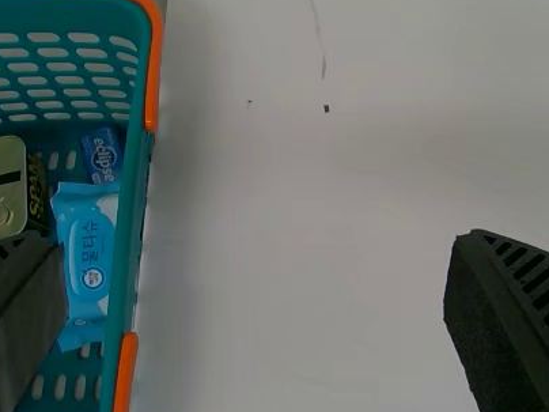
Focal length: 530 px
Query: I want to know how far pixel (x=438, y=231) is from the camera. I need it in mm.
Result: About 363 mm.
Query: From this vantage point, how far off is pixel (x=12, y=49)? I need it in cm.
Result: About 44.2 cm.
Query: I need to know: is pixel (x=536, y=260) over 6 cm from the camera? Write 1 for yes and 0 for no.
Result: 1
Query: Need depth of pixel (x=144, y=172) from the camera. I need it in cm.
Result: About 34.4 cm.
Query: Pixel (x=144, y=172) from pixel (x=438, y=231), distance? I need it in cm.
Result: About 20.1 cm.
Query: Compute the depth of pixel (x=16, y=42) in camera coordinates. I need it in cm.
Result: About 43.5 cm.
